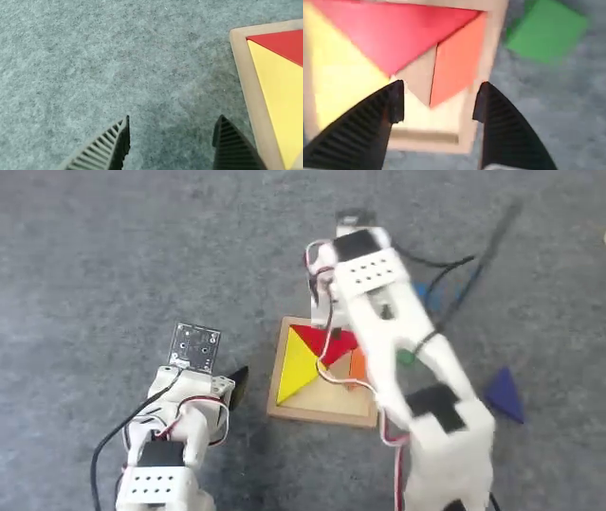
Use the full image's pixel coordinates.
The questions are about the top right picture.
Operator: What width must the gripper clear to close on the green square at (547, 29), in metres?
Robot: roughly 0.035 m
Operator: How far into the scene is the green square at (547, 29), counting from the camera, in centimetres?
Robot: roughly 14.8 cm
